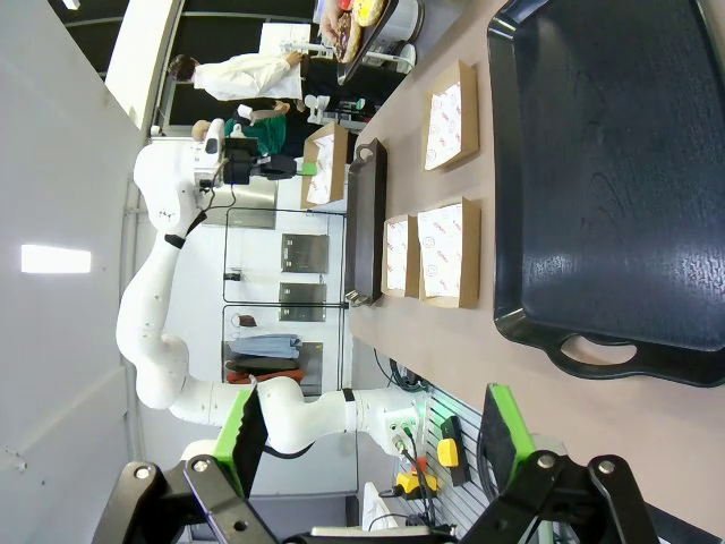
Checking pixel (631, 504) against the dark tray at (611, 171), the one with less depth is pixel (631, 504).
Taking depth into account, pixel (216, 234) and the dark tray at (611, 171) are 160.8 inches apart.
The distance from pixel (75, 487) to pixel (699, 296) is 137.1 inches.
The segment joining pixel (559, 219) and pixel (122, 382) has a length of 166.7 inches.
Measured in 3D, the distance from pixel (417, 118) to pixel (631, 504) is 29.9 inches.
